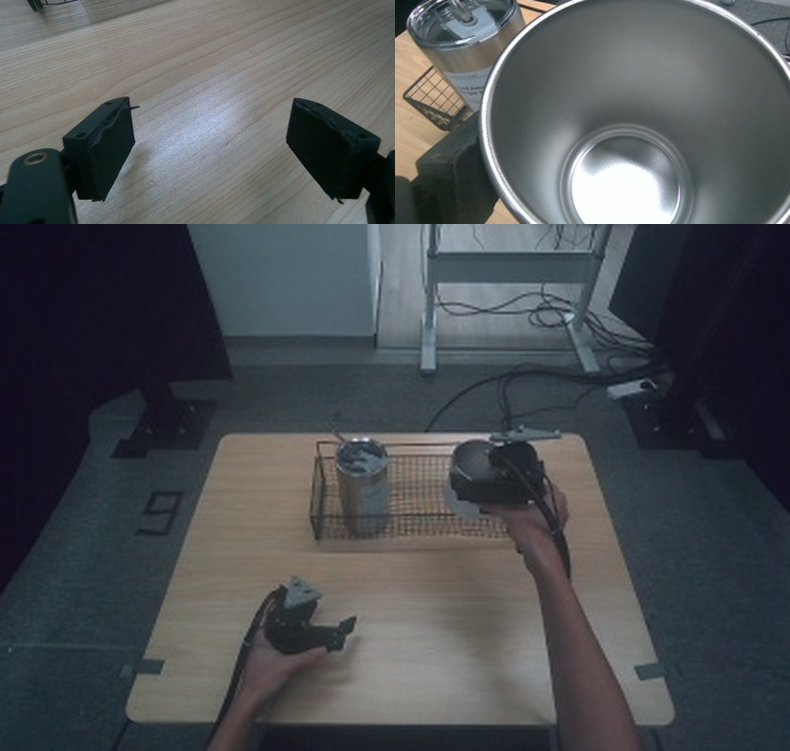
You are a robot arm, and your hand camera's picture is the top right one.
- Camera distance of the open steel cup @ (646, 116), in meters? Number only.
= 0.111
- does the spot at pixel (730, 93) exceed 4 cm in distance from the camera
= yes
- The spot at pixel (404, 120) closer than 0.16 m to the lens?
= no
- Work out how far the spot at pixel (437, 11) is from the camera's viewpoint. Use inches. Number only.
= 8.9
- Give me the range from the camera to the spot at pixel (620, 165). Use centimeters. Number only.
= 11.2
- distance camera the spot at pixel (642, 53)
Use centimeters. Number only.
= 9.4
